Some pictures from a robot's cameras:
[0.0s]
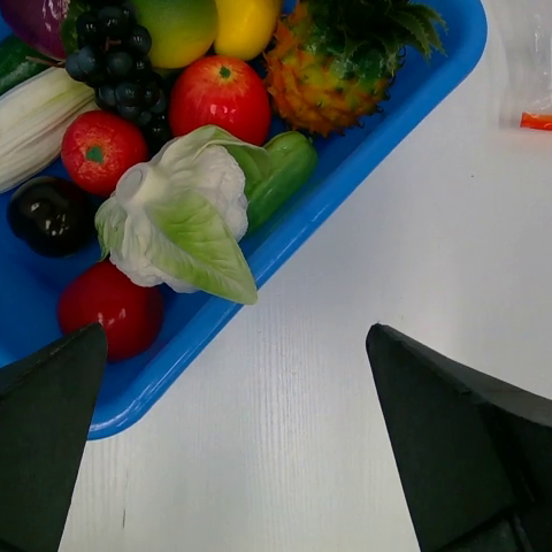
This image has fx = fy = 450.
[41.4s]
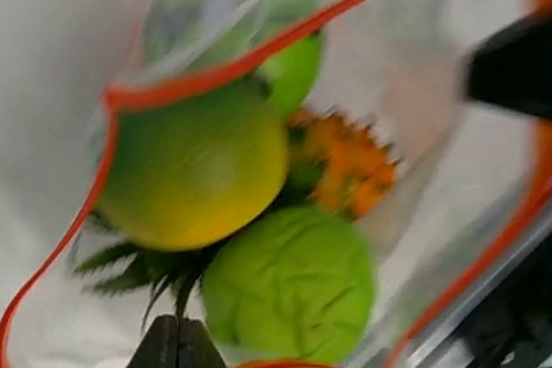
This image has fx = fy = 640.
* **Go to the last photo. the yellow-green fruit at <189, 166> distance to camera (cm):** 21.4
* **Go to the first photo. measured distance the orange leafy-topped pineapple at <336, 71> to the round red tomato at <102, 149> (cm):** 17.4
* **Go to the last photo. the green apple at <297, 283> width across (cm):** 6.8
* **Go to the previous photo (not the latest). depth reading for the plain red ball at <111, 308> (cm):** 30.5
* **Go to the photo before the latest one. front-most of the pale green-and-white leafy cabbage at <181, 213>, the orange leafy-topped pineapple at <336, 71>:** pale green-and-white leafy cabbage
